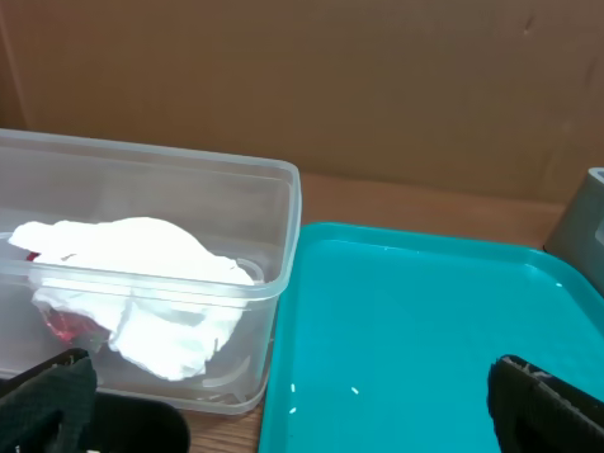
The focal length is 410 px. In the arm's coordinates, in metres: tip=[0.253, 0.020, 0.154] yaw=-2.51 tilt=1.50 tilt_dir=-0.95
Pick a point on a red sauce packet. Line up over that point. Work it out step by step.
Red sauce packet: pixel (66, 325)
Spot straight below the gripper: below the image
Gap right in the image ~ -0.127 m
Gap up in the image ~ 0.121 m
Image right, in the arm's axes = (cos(yaw), sin(yaw)) = (cos(-2.51), sin(-2.51)) = (-0.807, -0.590)
Image up, in the arm's axes = (-sin(yaw), cos(yaw)) = (0.590, -0.807)
Move = gap right * image right + gap up * image up = -0.127 * (-0.807, -0.590) + 0.121 * (0.590, -0.807) = (0.174, -0.023) m
Target = tip + move = (0.253, 0.020) + (0.174, -0.023) = (0.427, -0.003) m
Length of the move = sqrt(0.174**2 + (-0.023)**2) = 0.176 m
Lined up to begin with (within 0.02 m)? 0.176 >= 0.02, so no
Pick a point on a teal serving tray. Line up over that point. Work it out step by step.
Teal serving tray: pixel (433, 328)
Spot straight below the gripper: below the image
Gap right in the image ~ 0.137 m
Gap up in the image ~ 0.194 m
Image right, in the arm's axes = (cos(yaw), sin(yaw)) = (cos(-2.51), sin(-2.51)) = (-0.807, -0.590)
Image up, in the arm's axes = (-sin(yaw), cos(yaw)) = (0.590, -0.807)
Move = gap right * image right + gap up * image up = 0.137 * (-0.807, -0.590) + 0.194 * (0.590, -0.807) = (0.004, -0.237) m
Target = tip + move = (0.253, 0.020) + (0.004, -0.237) = (0.257, -0.217) m
Length of the move = sqrt(0.004**2 + (-0.237)**2) = 0.237 m
Lined up to begin with (within 0.02 m)? 0.237 >= 0.02, so no
